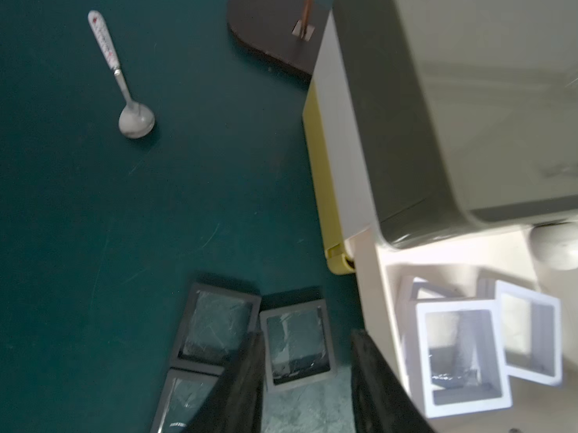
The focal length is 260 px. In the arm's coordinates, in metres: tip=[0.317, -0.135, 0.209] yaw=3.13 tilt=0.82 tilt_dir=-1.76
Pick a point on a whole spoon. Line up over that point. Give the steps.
Whole spoon: pixel (136, 122)
Going straight down, the gripper lands at: (276, 316)
Offset right in the image ~ -0.161 m
Offset up in the image ~ 0.187 m
Image right, in the arm's axes = (cos(yaw), sin(yaw)) = (cos(3.13), sin(3.13)) = (-1.000, 0.012)
Image up, in the arm's axes = (-sin(yaw), cos(yaw)) = (-0.012, -1.000)
Move = offset right * image right + offset up * image up = -0.161 * (-1.000, 0.012) + 0.187 * (-0.012, -1.000) = (0.159, -0.189) m
New position = tip + move = (0.317, -0.135) + (0.159, -0.189) = (0.476, -0.324) m
Length of the move = sqrt(0.159**2 + (-0.189)**2) = 0.247 m
Lined up before moving (within 0.02 m)? 0.247 >= 0.02, so no
